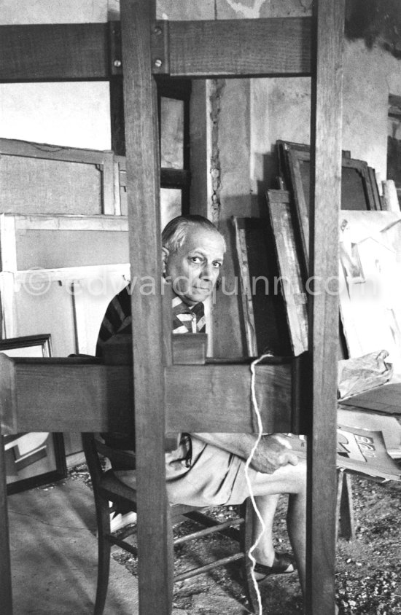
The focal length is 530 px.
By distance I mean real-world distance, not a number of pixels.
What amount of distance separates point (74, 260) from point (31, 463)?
4.10 ft

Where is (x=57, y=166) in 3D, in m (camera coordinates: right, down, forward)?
(-0.90, -0.89, 3.33)

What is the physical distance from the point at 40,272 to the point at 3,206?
434 millimetres

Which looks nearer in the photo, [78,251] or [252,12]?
[78,251]

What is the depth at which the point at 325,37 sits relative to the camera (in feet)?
2.96

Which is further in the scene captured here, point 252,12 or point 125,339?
point 252,12

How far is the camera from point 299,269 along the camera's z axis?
388 centimetres

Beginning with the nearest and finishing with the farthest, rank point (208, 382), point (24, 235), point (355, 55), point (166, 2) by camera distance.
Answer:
point (208, 382)
point (24, 235)
point (166, 2)
point (355, 55)

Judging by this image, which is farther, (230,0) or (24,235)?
(230,0)

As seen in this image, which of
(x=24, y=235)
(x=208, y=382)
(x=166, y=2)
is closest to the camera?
(x=208, y=382)

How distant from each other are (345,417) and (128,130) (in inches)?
66.7

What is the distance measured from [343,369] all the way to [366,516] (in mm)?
771

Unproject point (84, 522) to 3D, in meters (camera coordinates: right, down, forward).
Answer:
(-0.60, 1.12, 2.74)

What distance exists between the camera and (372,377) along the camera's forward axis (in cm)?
267

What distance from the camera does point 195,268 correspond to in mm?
2066

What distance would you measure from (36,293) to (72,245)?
1.26 ft

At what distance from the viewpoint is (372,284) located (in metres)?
4.25

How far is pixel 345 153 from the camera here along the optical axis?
4.51 metres

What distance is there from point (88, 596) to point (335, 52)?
2133 mm

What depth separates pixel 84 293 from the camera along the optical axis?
11.1 ft

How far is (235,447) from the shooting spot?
1632 mm

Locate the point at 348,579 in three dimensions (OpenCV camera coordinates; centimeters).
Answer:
(62, 114, 221)

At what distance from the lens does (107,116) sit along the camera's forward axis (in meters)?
3.70
